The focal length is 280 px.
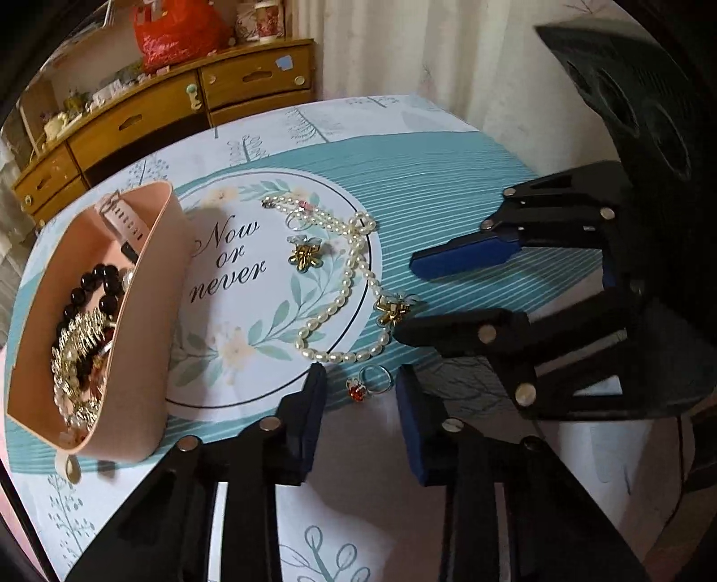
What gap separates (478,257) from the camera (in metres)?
0.126

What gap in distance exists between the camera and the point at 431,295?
0.156 metres

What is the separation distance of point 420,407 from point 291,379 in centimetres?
6.7

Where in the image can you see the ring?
(369, 386)

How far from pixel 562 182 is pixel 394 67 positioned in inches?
20.15

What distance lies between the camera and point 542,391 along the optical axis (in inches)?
2.67

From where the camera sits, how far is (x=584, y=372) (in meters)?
0.060

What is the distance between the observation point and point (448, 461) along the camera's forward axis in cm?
6.5

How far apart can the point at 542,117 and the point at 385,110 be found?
0.667ft

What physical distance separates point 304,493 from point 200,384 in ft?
0.246

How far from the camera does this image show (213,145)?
24.7 cm

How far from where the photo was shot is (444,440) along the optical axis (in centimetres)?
7.1

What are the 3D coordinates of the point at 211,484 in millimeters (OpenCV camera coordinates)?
(-43, 54, 61)

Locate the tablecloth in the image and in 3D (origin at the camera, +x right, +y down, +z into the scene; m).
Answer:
(448, 179), at (0.082, -0.110, 0.218)

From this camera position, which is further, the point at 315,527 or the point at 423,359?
the point at 423,359

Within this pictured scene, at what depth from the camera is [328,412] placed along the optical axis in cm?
12.1

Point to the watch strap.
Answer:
(121, 220)

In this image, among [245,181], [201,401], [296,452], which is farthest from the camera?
[245,181]

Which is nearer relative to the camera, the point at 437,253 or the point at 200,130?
the point at 437,253

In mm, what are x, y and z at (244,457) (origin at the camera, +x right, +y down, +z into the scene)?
(-31, 42, 62)
